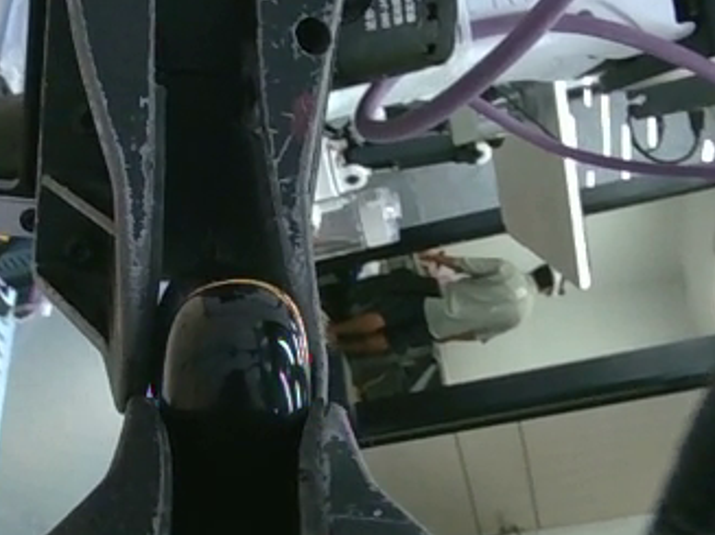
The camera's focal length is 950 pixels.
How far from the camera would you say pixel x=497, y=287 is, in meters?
4.643 m
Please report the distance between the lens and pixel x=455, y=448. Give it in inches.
177.3 in
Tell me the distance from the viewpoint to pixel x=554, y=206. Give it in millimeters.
1168 mm
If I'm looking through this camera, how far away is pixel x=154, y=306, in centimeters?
16.1 cm
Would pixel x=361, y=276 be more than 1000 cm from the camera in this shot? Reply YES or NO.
NO
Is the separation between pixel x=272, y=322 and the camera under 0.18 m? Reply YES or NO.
YES
